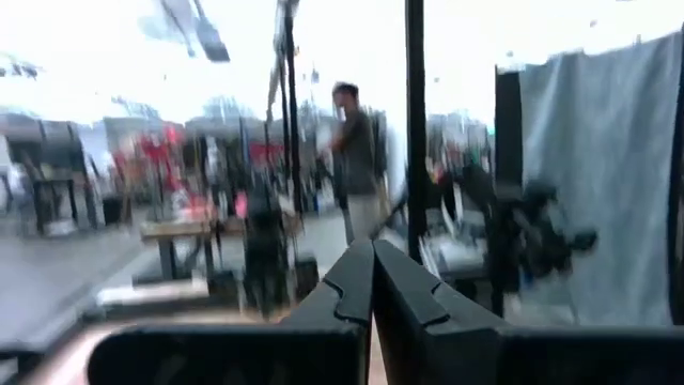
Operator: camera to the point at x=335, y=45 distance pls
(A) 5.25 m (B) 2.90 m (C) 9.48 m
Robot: B
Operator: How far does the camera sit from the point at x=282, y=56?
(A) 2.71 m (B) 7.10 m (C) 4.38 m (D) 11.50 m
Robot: A
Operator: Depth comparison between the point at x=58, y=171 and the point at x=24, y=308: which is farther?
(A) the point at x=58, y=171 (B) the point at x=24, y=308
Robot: A
